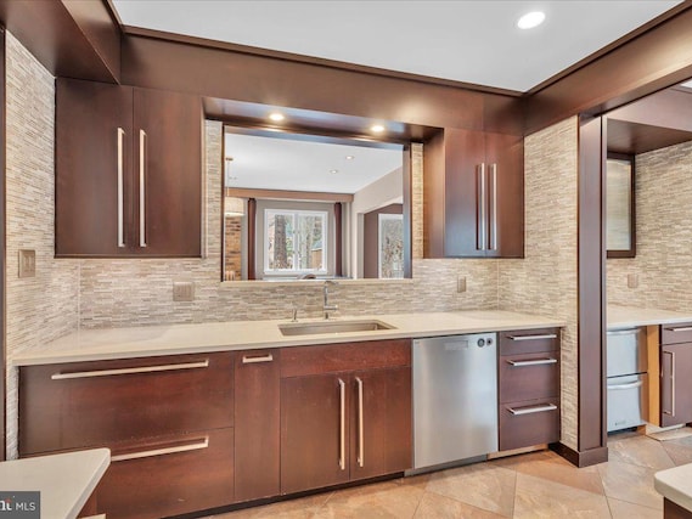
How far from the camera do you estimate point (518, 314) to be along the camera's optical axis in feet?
8.84

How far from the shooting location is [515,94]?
259 cm

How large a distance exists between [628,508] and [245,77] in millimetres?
3020

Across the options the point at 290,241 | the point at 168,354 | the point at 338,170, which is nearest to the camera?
the point at 168,354

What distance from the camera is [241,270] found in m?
6.89

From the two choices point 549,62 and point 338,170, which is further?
point 338,170

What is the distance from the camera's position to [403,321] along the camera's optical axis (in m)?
2.44

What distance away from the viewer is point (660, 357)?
262cm

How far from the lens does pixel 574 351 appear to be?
2299 mm

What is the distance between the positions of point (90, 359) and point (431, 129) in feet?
7.49

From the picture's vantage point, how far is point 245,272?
22.8 feet

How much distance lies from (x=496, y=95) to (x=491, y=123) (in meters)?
0.20

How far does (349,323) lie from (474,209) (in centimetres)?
115

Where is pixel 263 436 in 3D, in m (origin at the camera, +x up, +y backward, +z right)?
(-0.88, -1.85, -0.41)

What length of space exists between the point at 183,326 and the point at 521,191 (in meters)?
2.42

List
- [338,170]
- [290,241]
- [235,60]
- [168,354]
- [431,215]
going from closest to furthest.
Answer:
[168,354]
[235,60]
[431,215]
[338,170]
[290,241]

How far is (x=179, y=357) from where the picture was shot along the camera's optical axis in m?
1.73

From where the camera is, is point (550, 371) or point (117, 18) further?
point (550, 371)

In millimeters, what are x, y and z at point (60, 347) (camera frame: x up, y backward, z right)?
(-396, -1687, -1292)

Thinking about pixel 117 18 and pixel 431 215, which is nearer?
pixel 117 18

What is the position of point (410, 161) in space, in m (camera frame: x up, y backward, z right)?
(0.72, -2.75, 0.47)

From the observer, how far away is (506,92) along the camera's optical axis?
101 inches

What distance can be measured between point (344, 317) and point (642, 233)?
2651 mm
